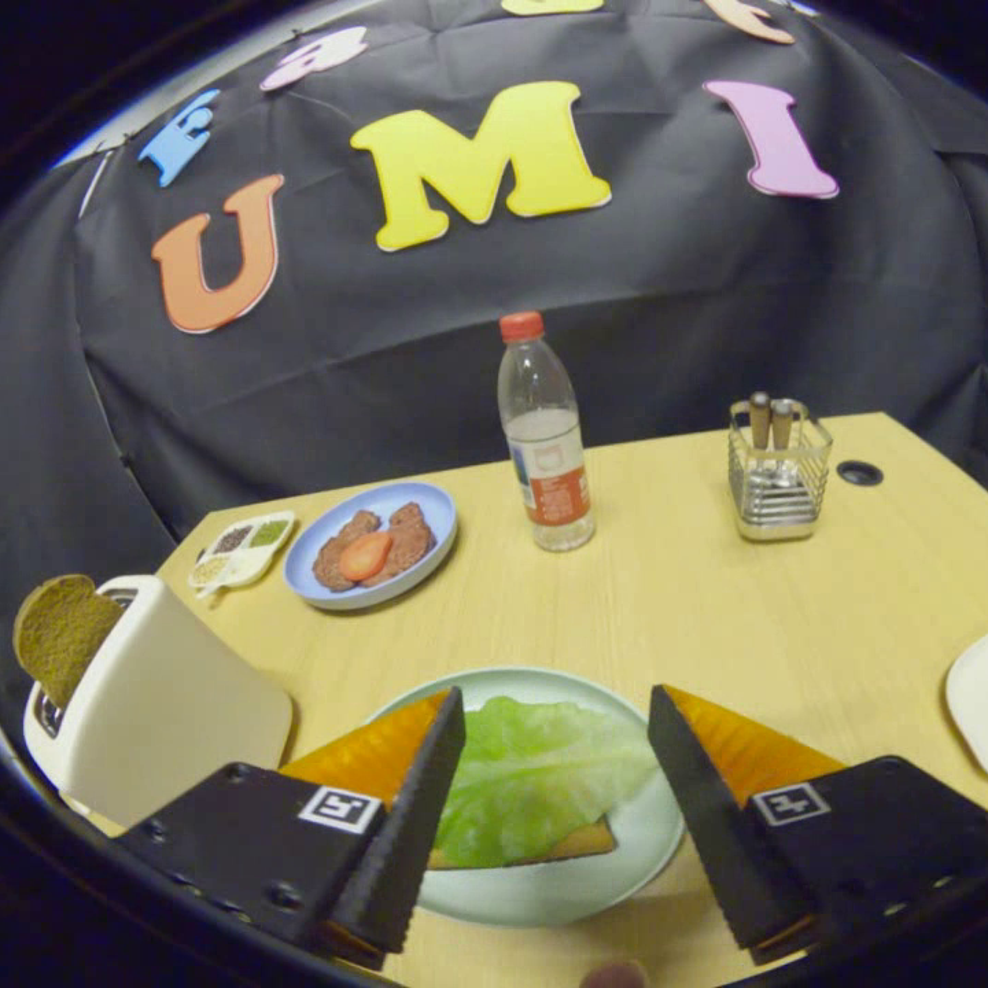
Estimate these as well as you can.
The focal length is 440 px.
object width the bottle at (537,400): 61 millimeters.
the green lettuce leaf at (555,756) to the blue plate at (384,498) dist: 440 millimeters.
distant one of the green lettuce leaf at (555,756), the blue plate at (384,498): The blue plate.
